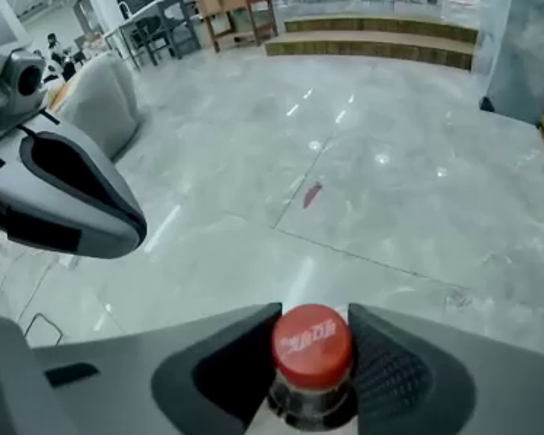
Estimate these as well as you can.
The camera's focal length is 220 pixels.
Need the closer of point column 156, row 156 and point column 237, row 86 to the camera. Format: JSON
Answer:
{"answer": "point column 156, row 156"}
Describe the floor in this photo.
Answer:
The floor is made of shiny, light grey tiles with a marble-like pattern.
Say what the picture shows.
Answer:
A robot gripper holds a bottle with a red cap above a glossy grey indoor floor, with another gripper-like device on the left and furniture and a low step in the background.
Judge whether the soda bottle near column 312, row 348 lies more than 20cm away from the camera. Format: JSON
Answer:
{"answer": false}
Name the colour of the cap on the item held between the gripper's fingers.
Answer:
The cap is red.
